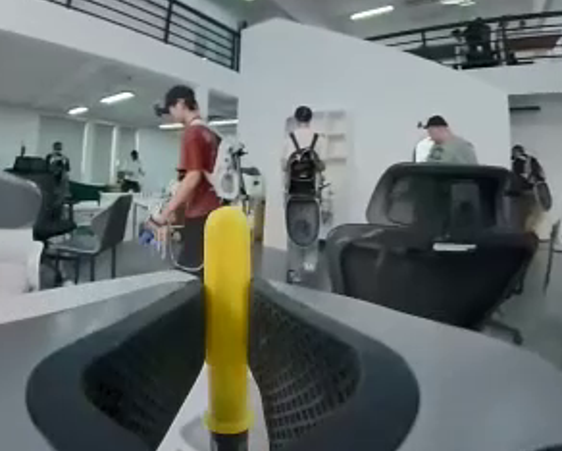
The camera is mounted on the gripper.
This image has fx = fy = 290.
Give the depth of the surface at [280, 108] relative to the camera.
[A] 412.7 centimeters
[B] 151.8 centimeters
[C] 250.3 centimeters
[A]
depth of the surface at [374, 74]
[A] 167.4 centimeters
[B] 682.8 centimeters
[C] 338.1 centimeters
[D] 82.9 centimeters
[C]
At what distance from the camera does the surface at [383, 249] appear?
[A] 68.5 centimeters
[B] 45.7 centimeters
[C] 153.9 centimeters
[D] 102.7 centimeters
[A]
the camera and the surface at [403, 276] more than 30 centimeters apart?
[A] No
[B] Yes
[B]
